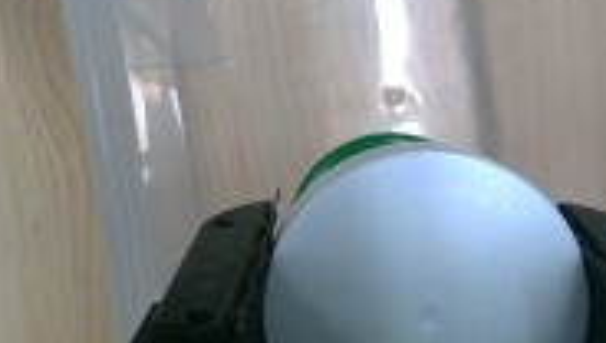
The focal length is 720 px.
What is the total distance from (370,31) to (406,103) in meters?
0.03

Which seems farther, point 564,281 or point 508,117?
point 508,117

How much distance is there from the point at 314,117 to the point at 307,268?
0.485 ft

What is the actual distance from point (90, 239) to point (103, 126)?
1.39 inches

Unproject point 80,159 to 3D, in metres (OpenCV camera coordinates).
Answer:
(-0.069, -0.003, 0.229)

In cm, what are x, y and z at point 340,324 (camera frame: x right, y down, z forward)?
(0.5, 1.9, 8.6)

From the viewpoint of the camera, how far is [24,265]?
0.751 feet

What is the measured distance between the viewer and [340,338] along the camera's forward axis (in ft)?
0.28

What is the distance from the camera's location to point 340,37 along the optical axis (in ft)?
0.76

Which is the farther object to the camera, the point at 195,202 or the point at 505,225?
the point at 195,202

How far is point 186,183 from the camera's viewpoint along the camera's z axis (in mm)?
230

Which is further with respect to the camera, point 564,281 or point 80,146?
point 80,146

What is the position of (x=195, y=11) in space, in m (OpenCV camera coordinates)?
(-0.033, -0.049, 0.229)

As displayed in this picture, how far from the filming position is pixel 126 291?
9.05 inches

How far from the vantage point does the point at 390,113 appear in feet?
0.76

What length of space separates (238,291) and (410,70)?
0.16 metres

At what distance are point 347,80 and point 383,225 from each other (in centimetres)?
15.0

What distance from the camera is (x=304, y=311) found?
0.09m

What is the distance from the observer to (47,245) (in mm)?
229

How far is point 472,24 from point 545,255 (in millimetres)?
160

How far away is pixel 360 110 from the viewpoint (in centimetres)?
23.2
